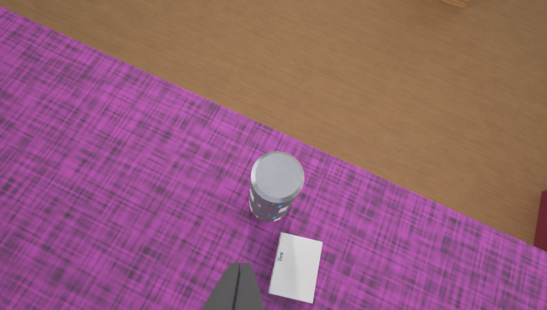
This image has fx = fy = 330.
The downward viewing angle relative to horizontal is 70°.
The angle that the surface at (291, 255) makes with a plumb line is 90°.
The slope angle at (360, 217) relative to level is 0°.
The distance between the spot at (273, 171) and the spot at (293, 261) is 0.148 meters.
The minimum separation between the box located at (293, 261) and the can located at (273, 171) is 0.017 meters.
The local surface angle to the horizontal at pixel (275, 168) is 0°.
